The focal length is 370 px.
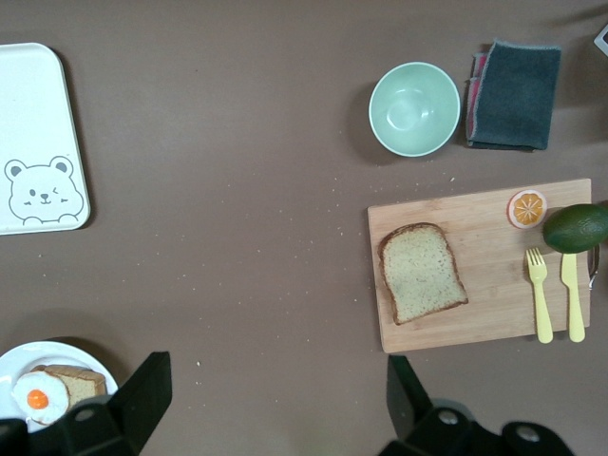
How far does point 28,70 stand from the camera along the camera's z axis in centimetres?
52.3

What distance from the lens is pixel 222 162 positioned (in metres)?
0.550

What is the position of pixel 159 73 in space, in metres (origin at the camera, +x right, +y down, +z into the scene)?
(-0.212, -0.225, 0.527)

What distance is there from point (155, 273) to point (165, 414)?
0.257 m

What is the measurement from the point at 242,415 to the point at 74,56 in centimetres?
62.2

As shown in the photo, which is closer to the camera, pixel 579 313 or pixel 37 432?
pixel 37 432

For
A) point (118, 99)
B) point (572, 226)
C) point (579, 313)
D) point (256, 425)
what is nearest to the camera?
point (572, 226)

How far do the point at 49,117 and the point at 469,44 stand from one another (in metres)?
0.616

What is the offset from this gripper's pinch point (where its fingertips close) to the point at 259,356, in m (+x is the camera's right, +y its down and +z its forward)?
(-0.066, 0.151, 0.445)

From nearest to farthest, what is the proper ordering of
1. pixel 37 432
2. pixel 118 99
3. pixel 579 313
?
pixel 37 432 → pixel 118 99 → pixel 579 313

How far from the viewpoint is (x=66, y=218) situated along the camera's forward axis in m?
0.565

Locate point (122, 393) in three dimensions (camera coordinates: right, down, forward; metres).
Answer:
(-0.059, 0.053, 0.117)

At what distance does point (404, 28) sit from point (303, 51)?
0.474ft

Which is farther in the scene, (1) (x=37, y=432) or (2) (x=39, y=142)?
(2) (x=39, y=142)

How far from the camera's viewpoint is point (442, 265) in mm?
549

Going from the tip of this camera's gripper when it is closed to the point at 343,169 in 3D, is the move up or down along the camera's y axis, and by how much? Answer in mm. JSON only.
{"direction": "up", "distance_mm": 149}

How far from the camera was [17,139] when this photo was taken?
54.4 centimetres

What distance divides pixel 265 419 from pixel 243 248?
0.305 metres

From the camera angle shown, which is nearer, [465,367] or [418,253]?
[418,253]

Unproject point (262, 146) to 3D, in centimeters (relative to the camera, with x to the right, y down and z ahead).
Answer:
(-6.4, -12.3, 54.4)

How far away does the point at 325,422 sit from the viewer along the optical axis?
630 millimetres

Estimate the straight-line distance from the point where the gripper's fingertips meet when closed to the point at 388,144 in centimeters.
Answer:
39.8

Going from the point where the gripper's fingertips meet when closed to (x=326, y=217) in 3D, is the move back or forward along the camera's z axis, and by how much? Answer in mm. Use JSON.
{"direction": "forward", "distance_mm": 400}

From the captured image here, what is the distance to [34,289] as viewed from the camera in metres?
0.593

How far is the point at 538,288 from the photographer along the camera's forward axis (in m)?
0.561

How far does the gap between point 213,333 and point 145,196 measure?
0.245m

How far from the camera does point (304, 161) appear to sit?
548 mm
